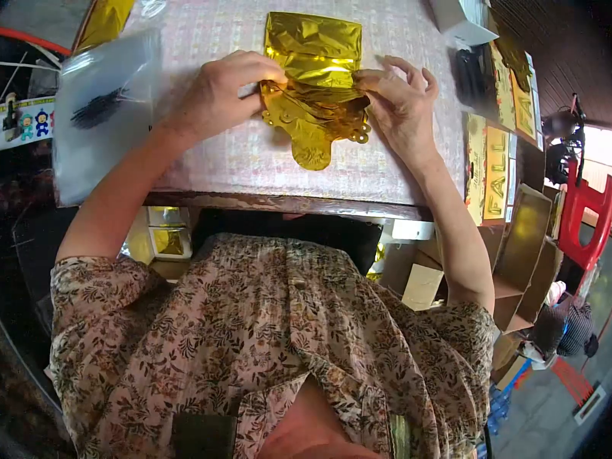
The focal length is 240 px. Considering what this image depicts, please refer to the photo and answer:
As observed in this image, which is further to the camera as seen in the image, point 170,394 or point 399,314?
point 399,314

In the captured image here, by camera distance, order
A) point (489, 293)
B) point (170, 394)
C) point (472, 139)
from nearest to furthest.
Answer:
point (170, 394)
point (489, 293)
point (472, 139)

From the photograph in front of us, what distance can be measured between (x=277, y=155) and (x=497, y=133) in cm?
40.4

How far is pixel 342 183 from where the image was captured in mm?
308

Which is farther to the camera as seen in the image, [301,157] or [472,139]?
[472,139]

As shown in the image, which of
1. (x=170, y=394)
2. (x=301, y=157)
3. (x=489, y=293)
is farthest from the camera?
(x=489, y=293)

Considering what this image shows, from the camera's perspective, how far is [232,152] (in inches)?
11.01

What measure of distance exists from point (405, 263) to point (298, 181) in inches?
35.39

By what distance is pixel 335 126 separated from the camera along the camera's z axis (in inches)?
9.74

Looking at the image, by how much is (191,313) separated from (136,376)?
0.10 m

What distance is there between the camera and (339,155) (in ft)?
0.98

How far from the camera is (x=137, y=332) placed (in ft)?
0.64

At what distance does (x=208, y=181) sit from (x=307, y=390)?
26.5 centimetres

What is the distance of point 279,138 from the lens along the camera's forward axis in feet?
0.94

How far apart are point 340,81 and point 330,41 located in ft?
0.21

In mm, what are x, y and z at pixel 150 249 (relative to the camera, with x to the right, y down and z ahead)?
(-687, 92, 879)

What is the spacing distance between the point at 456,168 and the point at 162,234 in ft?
3.51

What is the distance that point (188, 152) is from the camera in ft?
0.89

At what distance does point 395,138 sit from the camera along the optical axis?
0.871ft

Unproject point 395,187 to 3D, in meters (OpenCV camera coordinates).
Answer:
(0.129, -0.060, 0.319)

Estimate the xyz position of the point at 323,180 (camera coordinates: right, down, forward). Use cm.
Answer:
(2.3, -6.3, 30.4)

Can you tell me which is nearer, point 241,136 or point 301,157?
point 301,157

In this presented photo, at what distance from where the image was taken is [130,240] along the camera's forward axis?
0.72m
